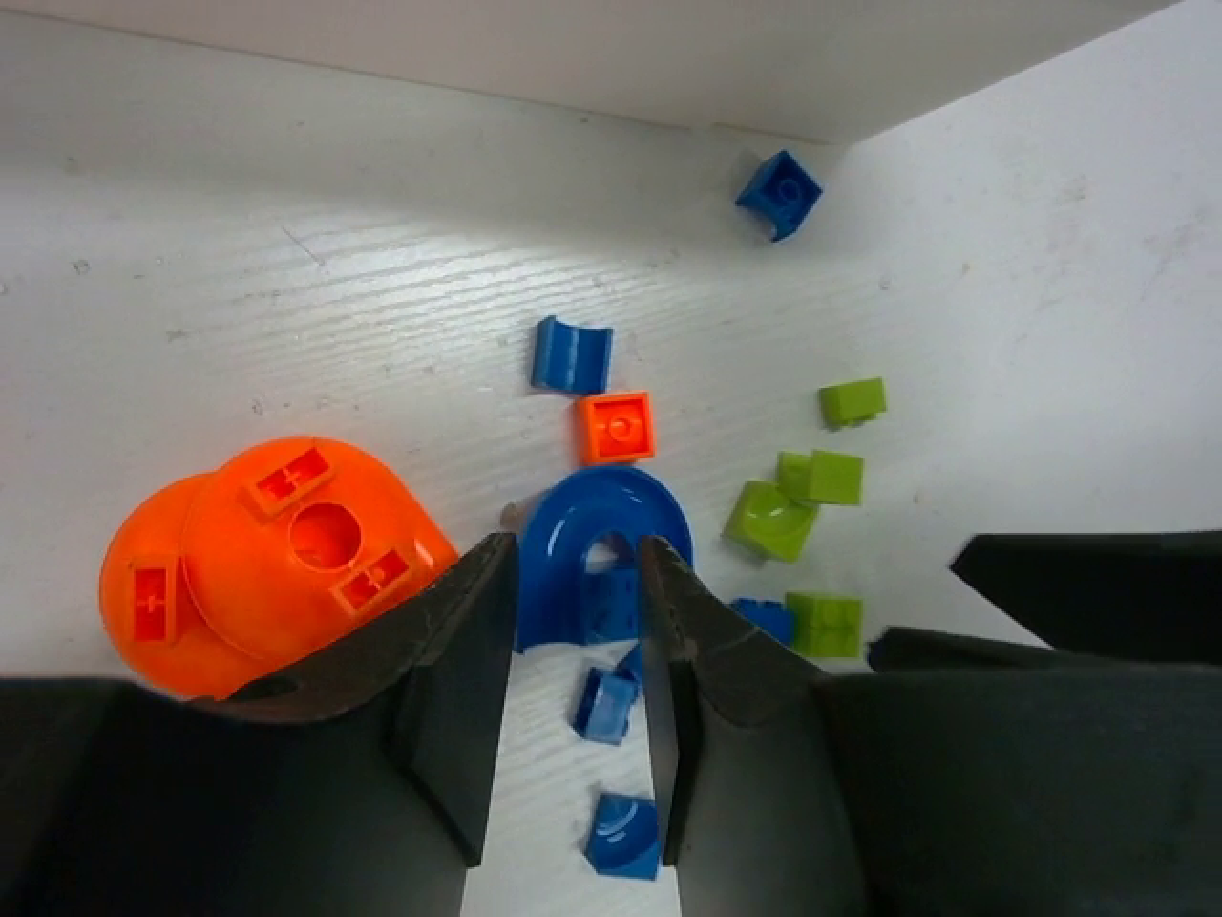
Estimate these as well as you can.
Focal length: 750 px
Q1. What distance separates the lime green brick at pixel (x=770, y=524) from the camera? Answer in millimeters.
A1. 189

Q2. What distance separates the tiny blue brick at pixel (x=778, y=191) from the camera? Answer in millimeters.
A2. 190

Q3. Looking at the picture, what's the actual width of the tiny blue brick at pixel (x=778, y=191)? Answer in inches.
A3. 0.7

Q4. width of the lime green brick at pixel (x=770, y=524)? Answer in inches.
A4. 0.8

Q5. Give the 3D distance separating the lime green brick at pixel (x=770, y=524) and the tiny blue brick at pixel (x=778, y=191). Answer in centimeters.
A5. 8.5

